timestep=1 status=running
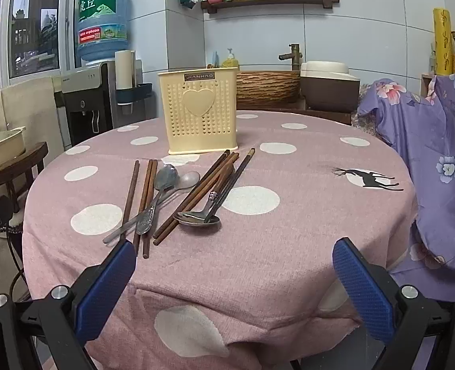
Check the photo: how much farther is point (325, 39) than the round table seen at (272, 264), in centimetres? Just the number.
86.1
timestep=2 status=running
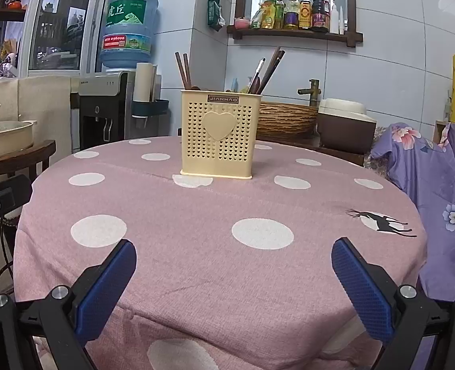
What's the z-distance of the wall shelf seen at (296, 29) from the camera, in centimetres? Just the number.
105.7
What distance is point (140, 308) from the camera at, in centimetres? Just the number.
15.7
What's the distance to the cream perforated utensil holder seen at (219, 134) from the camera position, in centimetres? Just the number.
41.8
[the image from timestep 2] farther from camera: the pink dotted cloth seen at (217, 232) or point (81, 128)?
point (81, 128)
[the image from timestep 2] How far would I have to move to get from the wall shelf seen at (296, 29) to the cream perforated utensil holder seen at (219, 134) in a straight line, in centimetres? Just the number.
103.3
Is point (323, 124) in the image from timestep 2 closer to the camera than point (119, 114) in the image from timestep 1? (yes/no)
yes
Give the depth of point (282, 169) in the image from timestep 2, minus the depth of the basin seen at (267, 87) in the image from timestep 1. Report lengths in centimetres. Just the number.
-36.7
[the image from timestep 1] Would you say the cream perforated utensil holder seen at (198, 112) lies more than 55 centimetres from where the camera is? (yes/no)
no
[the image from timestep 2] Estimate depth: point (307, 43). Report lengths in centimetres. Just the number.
113.3
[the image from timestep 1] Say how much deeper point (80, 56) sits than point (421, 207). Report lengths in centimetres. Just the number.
25.1
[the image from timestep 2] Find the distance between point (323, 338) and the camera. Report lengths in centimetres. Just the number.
15.4
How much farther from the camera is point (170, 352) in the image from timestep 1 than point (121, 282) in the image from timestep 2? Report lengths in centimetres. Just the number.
7.9
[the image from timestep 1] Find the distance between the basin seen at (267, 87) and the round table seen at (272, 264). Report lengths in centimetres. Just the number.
84.6
